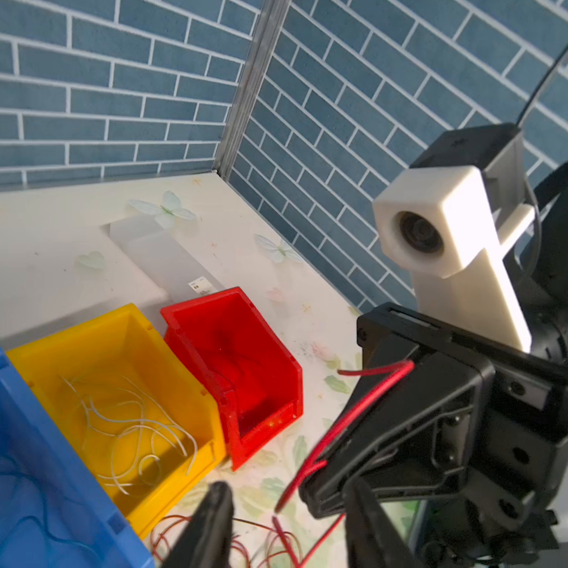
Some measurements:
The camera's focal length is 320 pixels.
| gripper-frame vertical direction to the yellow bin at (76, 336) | down |
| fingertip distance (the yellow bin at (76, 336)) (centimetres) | 28.2 |
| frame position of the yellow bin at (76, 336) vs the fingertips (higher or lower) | higher |
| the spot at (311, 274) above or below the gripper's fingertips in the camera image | above |
